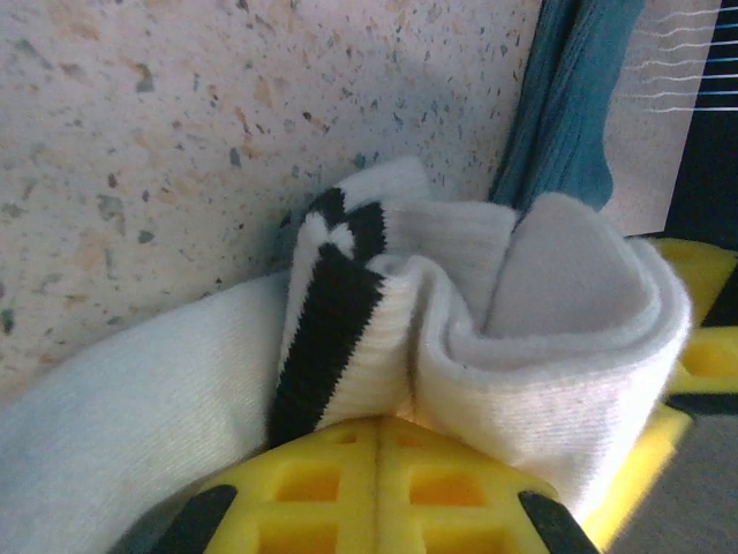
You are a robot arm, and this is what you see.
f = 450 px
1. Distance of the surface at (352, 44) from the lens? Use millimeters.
About 87 millimeters from the camera.
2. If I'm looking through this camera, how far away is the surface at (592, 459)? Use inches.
Roughly 2.5 inches.
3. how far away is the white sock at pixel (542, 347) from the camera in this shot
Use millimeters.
Estimated at 62 millimeters.
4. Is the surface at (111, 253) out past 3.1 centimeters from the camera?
Yes
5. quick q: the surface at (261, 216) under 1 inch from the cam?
No
